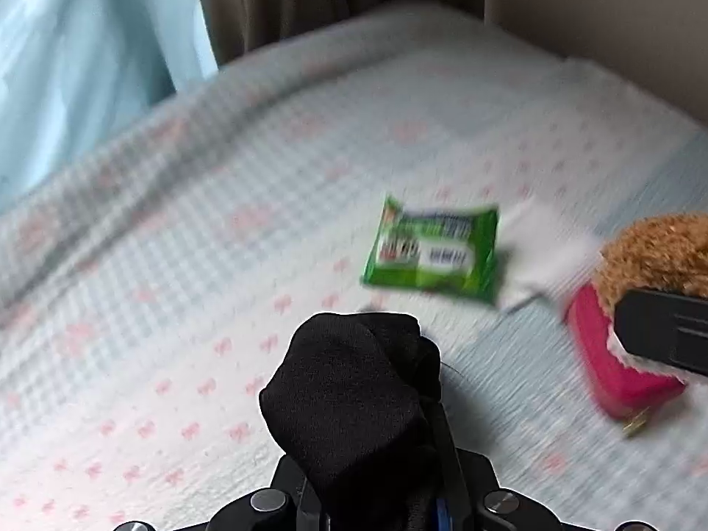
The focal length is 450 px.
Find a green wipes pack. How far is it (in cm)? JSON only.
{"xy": [443, 251], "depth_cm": 37.3}
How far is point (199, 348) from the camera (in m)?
0.379
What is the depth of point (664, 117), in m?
0.542
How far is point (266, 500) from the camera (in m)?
0.080
